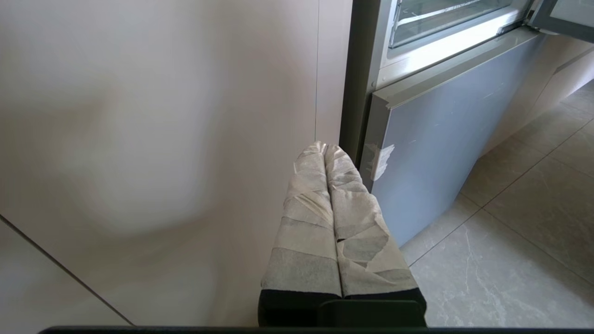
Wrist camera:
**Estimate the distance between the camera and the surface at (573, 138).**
1.625 m.

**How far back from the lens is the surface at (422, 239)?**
Close to 1.223 m.

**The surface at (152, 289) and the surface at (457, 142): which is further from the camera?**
The surface at (457, 142) is the more distant one.

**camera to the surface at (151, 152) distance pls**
About 0.388 m.

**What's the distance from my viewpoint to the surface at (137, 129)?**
Depth: 0.358 m.

